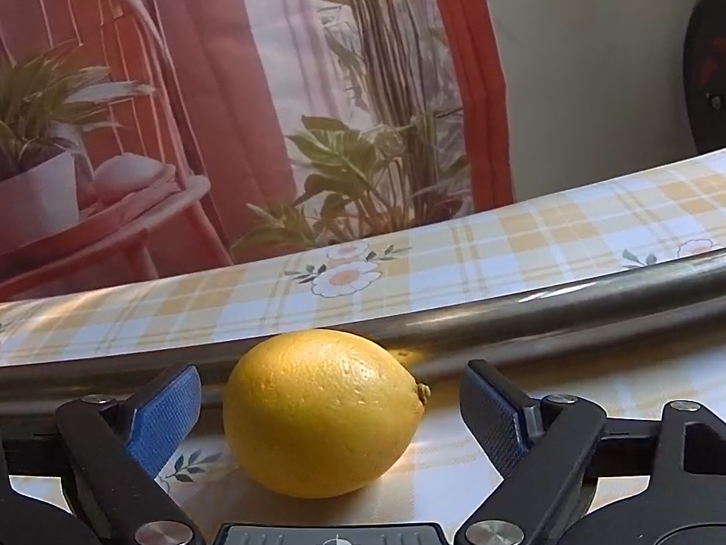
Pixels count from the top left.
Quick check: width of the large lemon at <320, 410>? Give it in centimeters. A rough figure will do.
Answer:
~6 cm
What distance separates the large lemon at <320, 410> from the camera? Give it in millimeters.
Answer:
~156 mm
